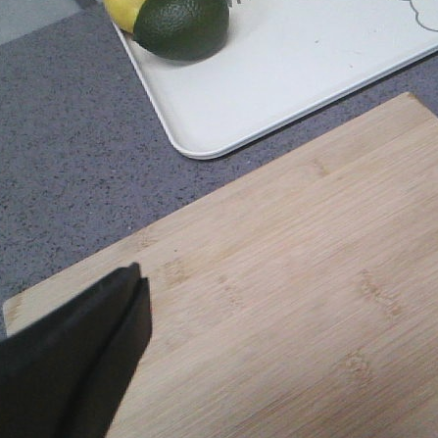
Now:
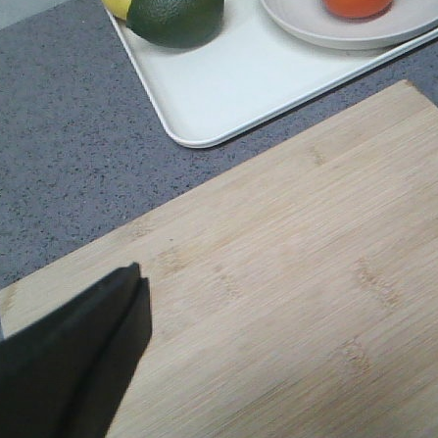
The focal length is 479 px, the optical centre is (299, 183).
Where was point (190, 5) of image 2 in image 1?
[196, 18]
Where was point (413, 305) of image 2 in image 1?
[416, 316]
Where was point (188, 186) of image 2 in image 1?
[193, 197]
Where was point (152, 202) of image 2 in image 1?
[157, 213]
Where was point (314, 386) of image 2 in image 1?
[317, 398]
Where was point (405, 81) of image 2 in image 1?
[407, 94]
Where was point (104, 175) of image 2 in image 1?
[109, 186]
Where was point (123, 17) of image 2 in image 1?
[130, 30]
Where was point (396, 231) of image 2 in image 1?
[399, 243]
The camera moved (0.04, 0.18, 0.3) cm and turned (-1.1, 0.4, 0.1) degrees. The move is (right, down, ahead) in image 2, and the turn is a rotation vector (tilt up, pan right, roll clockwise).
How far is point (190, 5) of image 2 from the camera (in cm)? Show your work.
In image 1: (196, 18)
Lens distortion: small
Without the rotation = (196, 18) rotated by (1.1, -0.4, -0.1) degrees = (191, 8)
Parallax in y = 8 - 5 = 3 px, too small to triangulate
Estimated depth ≈ 41.1 cm
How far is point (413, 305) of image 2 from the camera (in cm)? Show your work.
In image 1: (416, 316)
Lens distortion: small
Without the rotation = (416, 316) rotated by (1.1, -0.4, -0.1) degrees = (412, 306)
Parallax in x = 412 - 413 = -1 px, too small to triangulate
Estimated depth ≈ 28.0 cm
